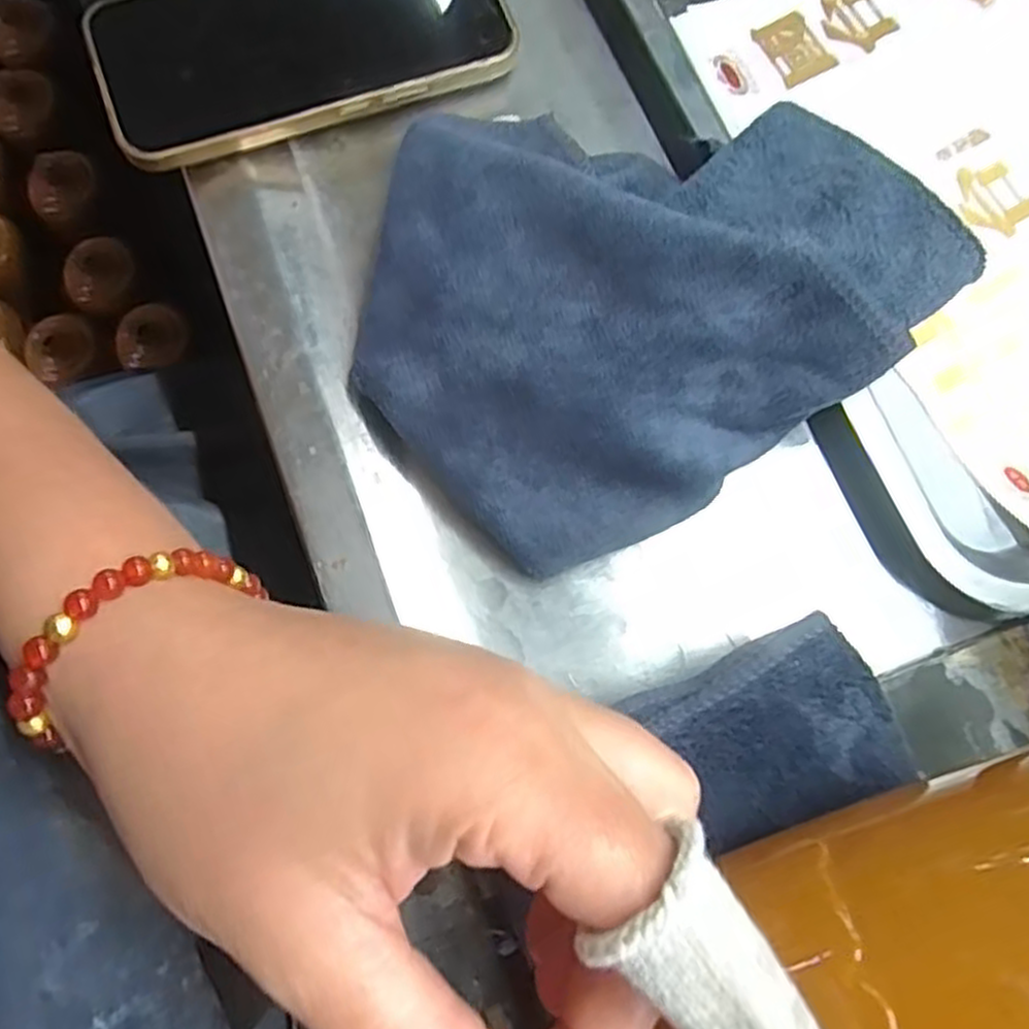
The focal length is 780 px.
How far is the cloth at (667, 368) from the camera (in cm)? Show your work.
Edges: (371, 269), (983, 269)
Actual size ≈ 20.1 cm
Size in the image = 983 − 371 = 612 px
Depth = focal length × actual size / size in the image = 780 × 20.1 / 612 = 25.6 cm
